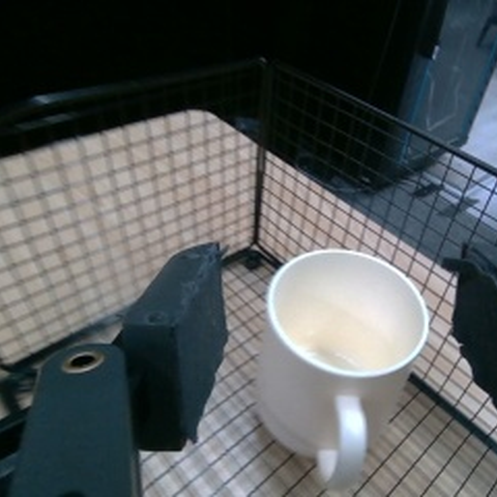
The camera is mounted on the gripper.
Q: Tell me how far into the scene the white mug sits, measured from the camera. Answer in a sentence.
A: The camera is separated from the white mug by 27.1 centimetres.
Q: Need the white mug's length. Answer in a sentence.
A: The physical length of the white mug comes to roughly 11.1 centimetres.
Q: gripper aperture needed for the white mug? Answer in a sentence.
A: To grasp the white mug, the gripper must open about 6.7 centimetres.
